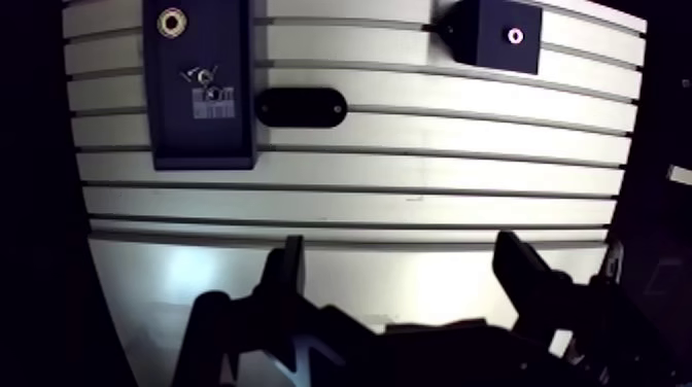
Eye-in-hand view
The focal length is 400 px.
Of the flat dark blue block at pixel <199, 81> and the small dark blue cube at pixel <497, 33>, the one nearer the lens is the small dark blue cube.
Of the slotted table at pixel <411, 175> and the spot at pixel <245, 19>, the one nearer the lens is the spot at pixel <245, 19>.
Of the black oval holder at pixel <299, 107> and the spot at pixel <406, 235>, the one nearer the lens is the black oval holder at pixel <299, 107>.
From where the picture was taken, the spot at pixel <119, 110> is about 45.0 centimetres away.
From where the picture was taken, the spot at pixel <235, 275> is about 52.2 centimetres away.
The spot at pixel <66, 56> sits 41.0 centimetres from the camera.
